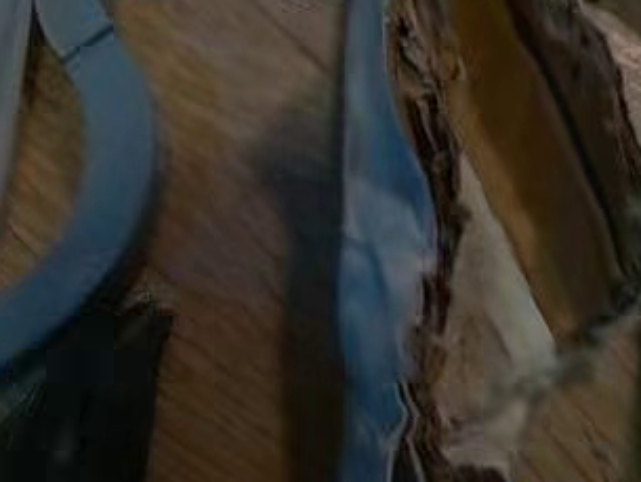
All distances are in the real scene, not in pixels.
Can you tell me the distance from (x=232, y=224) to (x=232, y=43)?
0.108 ft

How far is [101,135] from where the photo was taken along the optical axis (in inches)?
4.84

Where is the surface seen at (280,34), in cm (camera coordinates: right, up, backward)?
(-0.7, 3.4, -14.1)

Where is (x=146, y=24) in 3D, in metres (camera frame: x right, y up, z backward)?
(-0.029, 0.036, -0.143)

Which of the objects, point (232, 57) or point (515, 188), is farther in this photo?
point (232, 57)

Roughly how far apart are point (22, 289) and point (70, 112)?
0.108 feet

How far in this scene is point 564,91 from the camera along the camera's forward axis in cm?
11.6

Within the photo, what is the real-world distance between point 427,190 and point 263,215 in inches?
1.44

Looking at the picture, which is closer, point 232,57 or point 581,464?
point 581,464

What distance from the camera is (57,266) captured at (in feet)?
0.378

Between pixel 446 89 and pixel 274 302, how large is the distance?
0.127ft

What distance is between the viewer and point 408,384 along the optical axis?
8.1 cm

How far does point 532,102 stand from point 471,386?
4.5 centimetres

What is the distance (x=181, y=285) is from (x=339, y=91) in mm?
39

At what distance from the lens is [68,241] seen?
0.116 meters

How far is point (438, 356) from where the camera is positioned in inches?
3.58

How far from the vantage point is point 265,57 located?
0.139 metres

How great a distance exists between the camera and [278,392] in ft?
0.380

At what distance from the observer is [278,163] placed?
0.428 feet

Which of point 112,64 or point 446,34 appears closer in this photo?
point 446,34

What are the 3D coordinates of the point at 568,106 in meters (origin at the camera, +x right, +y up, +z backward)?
(0.033, 0.018, -0.115)
